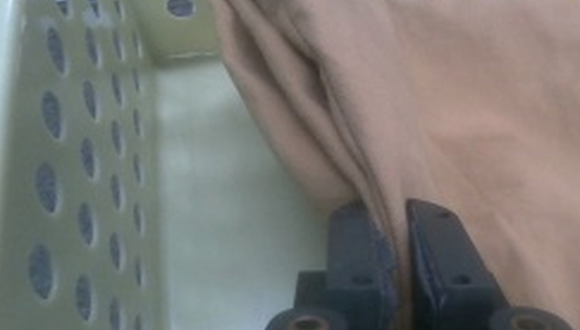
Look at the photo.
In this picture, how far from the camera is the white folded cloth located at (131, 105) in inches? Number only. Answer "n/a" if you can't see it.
n/a

Do you have the basket wall in sight? Return a boolean.
true

Report the depth value at point (127, 269). Use inches. Number only.
4.8

What depth would a depth sensor at the camera report for the cloth located at (571, 151) in inches? Number only. Answer "n/a" if you can't see it.
5.5

